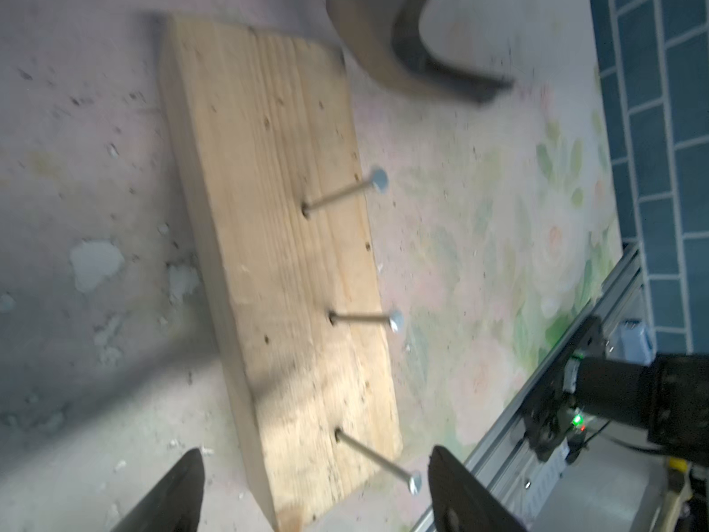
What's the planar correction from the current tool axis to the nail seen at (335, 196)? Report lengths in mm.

right 9 and up 58

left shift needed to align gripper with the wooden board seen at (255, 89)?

yes

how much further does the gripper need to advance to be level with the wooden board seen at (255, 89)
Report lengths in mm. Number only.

82

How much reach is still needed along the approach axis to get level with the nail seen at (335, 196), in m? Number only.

0.079

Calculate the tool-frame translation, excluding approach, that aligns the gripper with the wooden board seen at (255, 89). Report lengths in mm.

left 25 and up 98

